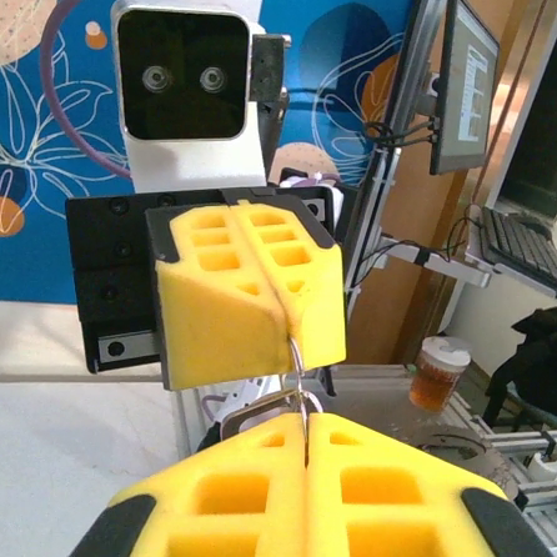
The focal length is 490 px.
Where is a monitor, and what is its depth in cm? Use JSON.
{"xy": [468, 83], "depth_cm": 72.6}
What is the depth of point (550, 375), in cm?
171.2
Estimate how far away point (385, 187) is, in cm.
82.7
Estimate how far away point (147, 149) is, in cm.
17.5
